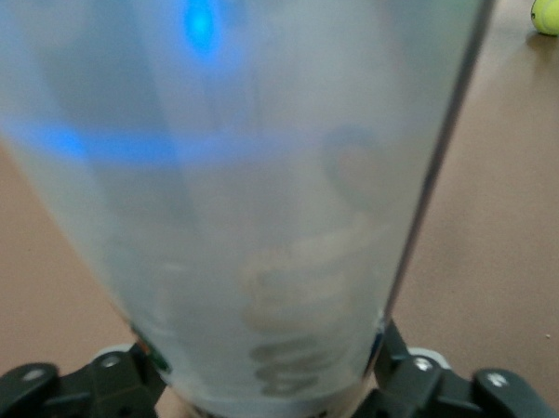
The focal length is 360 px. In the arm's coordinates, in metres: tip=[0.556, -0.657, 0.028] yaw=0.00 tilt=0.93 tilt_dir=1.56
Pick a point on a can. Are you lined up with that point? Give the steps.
Can: pixel (259, 176)
Where the gripper would land if lowered vertically: (277, 335)
Offset right in the image ≈ -0.004 m
Offset up in the image ≈ 0.022 m
Image right, in the arm's axes = (cos(yaw), sin(yaw)) = (cos(0.00), sin(0.00)) = (1.000, 0.000)
Image up, in the arm's axes = (-sin(yaw), cos(yaw)) = (0.000, 1.000)
Move = offset right * image right + offset up * image up = -0.004 * (1.000, 0.000) + 0.022 * (0.000, 1.000) = (-0.004, 0.022) m
Target = tip + move = (0.556, -0.657) + (-0.004, 0.022) = (0.552, -0.635) m
Distance to move = sqrt((-0.004)^2 + 0.022^2) = 0.022 m
Lined up (within 0.02 m)? 0.022 >= 0.02, so no
